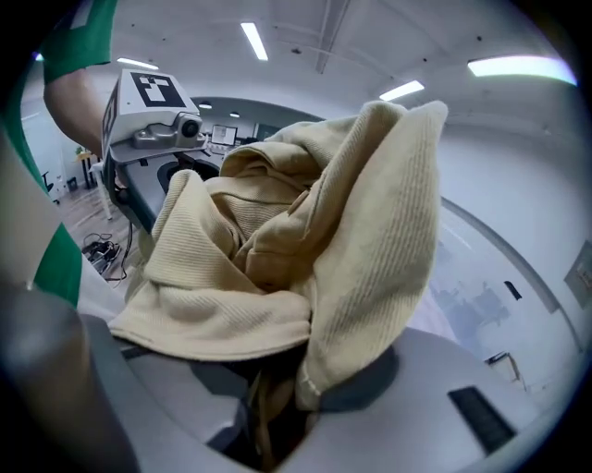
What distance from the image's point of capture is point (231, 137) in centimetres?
275.7
